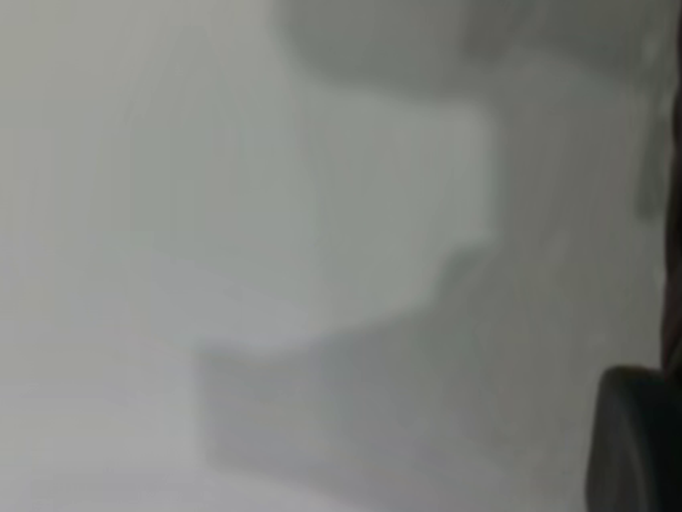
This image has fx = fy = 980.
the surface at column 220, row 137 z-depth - 188 millimeters
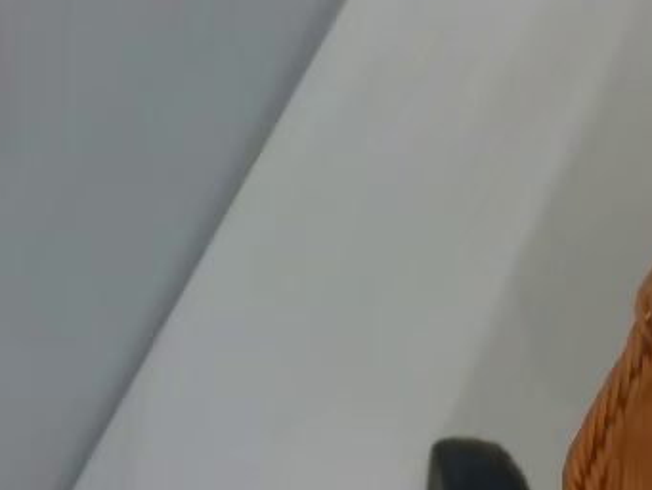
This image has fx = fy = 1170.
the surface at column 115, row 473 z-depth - 739 millimeters
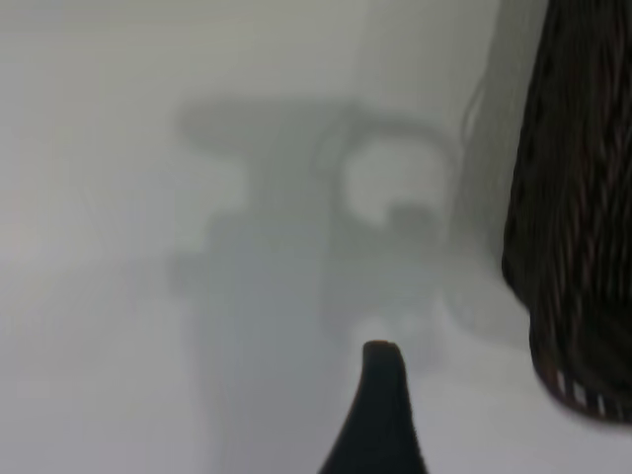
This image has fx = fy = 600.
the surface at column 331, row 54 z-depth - 316 millimeters
